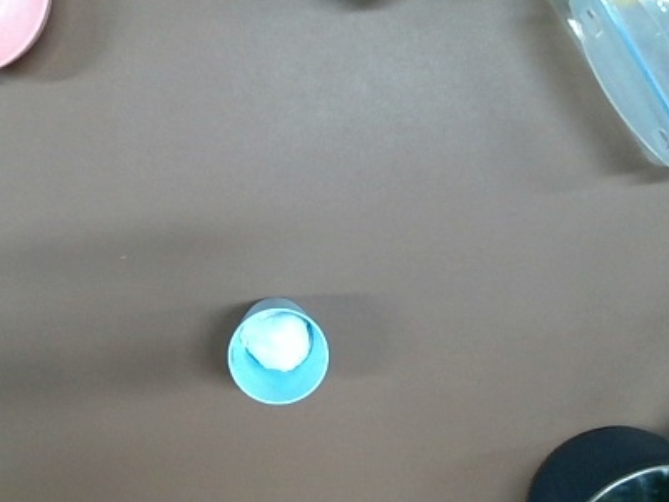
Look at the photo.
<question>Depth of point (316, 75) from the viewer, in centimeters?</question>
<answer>53.5 cm</answer>
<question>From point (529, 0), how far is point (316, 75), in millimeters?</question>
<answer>178 mm</answer>
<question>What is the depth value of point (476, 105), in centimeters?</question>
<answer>55.2 cm</answer>
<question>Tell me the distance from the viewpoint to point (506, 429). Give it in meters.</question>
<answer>0.603 m</answer>
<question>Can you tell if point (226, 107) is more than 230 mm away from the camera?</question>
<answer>Yes</answer>
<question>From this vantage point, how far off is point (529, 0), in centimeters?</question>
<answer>54.3 cm</answer>
